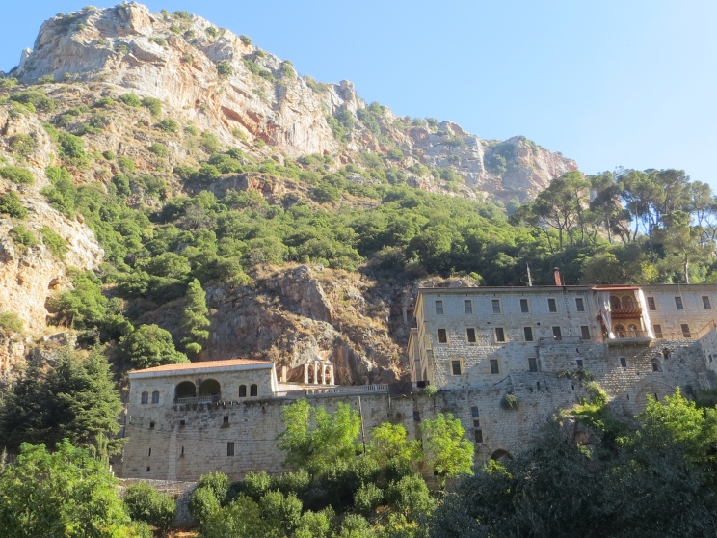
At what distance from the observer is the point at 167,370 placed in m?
44.9

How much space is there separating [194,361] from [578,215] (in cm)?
4033

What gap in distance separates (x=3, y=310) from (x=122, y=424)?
14.2 metres

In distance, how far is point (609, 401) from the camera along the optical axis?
42.9 meters

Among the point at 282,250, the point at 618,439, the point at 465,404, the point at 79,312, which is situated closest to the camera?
the point at 618,439

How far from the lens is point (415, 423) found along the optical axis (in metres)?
42.1

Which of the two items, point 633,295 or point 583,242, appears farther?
point 583,242

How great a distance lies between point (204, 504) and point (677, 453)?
22.3 metres

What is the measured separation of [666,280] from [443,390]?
79.2 feet

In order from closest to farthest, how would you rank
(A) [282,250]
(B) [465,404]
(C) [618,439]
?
(C) [618,439] → (B) [465,404] → (A) [282,250]

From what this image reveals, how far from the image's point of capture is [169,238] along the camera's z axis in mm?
77666

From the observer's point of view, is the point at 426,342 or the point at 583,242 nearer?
the point at 426,342

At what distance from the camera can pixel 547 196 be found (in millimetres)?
76319

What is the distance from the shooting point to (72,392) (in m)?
40.9

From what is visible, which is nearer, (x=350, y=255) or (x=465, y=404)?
(x=465, y=404)

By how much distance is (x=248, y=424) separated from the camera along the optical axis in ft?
139

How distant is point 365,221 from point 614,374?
40.0 meters

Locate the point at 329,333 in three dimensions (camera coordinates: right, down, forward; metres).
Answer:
(-2.22, 4.85, 56.32)

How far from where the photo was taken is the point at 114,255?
71806 millimetres

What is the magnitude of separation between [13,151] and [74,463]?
51.9m

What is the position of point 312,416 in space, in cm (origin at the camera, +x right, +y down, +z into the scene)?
(-256, 823, 4169)

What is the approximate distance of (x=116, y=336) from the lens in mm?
56010

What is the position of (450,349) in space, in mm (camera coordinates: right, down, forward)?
(5664, 4954, 45789)
